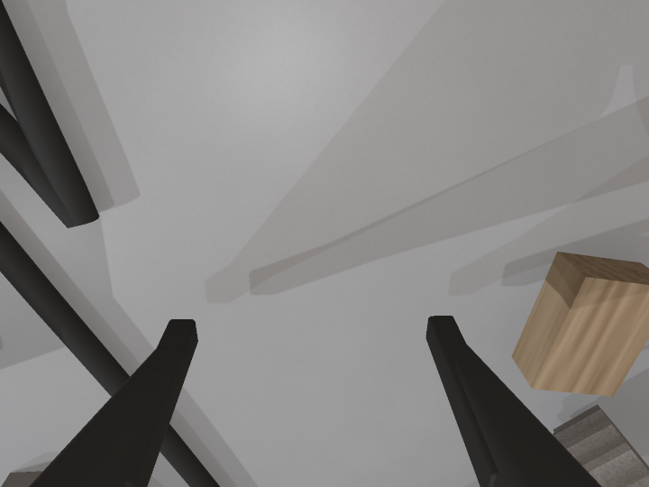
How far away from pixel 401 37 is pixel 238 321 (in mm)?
79

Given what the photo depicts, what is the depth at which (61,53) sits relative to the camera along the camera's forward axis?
0.090 meters

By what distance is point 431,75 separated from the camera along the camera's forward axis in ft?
0.311

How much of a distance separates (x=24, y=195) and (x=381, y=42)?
86mm

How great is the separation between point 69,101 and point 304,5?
2.06 inches

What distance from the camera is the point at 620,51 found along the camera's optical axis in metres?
0.095

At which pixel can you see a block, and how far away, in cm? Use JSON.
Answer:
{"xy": [585, 326], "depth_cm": 11.0}

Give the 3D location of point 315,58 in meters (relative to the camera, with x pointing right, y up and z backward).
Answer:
(-0.002, 0.038, -0.092)

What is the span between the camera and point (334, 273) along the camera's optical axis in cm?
11.5

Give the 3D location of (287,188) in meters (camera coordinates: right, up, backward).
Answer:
(-0.008, 0.013, -0.104)

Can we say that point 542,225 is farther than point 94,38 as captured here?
Yes

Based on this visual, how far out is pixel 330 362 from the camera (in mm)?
128

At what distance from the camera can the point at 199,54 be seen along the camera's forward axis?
0.091m

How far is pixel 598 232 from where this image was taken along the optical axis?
11.4 centimetres

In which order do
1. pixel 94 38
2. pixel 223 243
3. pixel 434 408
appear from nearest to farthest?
1. pixel 94 38
2. pixel 223 243
3. pixel 434 408

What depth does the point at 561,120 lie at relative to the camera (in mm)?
101

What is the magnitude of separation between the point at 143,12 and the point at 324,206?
2.13 inches

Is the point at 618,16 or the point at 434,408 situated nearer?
the point at 618,16
